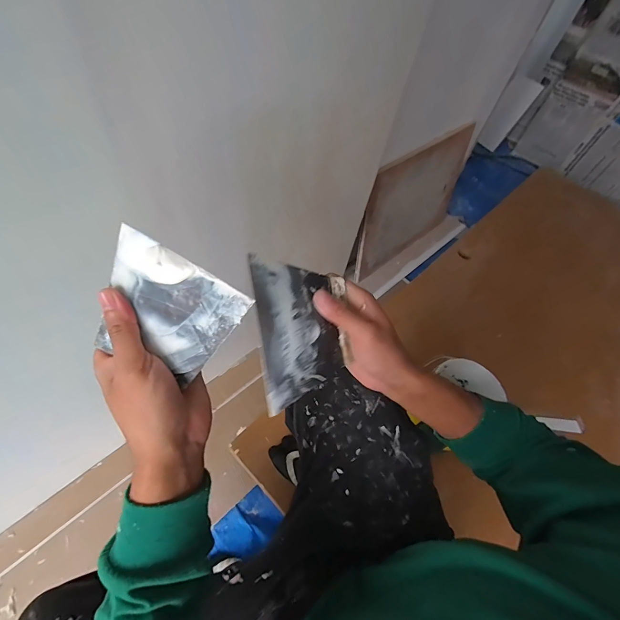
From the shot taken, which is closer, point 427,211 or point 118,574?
point 118,574

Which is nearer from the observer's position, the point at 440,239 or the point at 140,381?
the point at 140,381

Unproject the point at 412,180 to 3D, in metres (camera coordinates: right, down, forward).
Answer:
(0.356, -0.447, 1.184)

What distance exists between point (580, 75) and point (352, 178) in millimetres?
1554

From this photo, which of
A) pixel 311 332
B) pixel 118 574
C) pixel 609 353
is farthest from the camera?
pixel 609 353

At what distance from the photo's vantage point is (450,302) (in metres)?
1.25

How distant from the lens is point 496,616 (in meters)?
0.22

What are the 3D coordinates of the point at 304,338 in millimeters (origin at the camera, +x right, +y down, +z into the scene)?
(-6, 27, 326)

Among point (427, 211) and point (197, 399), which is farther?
point (427, 211)

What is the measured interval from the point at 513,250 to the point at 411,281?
0.45 m

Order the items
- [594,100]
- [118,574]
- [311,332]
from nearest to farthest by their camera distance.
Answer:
[118,574] < [311,332] < [594,100]

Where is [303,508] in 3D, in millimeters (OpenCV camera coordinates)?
(-9, 257, 443)

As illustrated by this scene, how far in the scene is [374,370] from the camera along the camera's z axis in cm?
34.2

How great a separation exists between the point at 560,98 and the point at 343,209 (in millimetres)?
1556

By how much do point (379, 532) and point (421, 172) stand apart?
1.11m

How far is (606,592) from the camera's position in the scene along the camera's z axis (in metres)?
0.19

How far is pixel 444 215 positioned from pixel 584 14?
3.423 feet

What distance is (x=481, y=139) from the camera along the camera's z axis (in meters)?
1.96

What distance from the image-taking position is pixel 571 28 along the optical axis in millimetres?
1509

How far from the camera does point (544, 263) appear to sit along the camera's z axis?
133.0 cm

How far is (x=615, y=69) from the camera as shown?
1476 mm

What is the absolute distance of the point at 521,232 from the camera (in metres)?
1.42

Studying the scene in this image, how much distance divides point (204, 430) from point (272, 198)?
1.550 ft
